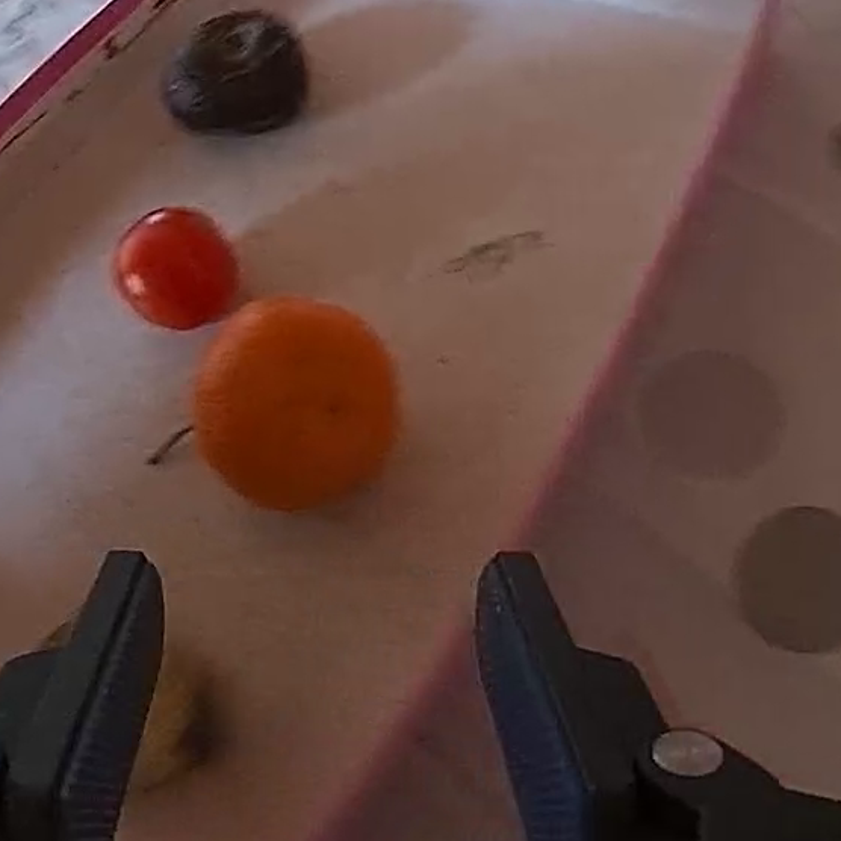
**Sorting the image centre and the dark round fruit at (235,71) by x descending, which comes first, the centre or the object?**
The centre.

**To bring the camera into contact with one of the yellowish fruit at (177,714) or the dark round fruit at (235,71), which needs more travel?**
The dark round fruit.

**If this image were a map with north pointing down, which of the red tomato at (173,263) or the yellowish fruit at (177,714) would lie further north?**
The yellowish fruit.

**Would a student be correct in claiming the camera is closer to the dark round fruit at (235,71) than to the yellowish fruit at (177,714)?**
No.

